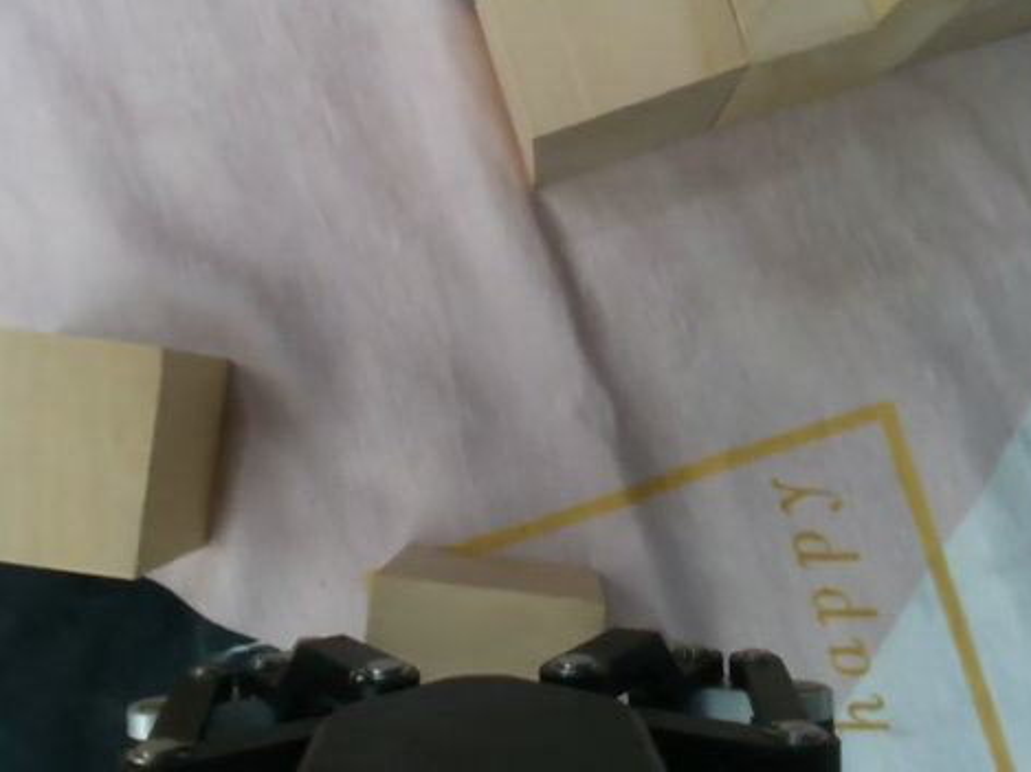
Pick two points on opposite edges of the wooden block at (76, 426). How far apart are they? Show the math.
Physical size ≈ 5.9 cm
Endpoints: (58, 567), (88, 338)
Size in the image = √((88 − 58)² + (567 − 338)²) = 231 px
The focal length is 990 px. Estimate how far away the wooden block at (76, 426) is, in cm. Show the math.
Depth = focal length × physical size ÷ size in the image = 990 × 5.9 ÷ 231 = 25.3 cm
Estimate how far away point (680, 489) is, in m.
0.31
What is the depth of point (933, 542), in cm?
30.3
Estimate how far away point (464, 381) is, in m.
0.31
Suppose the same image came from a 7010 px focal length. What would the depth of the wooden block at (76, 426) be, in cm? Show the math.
Depth = focal length × physical size ÷ size in the image = 7010 × 5.9 ÷ 231 = 179.0 cm
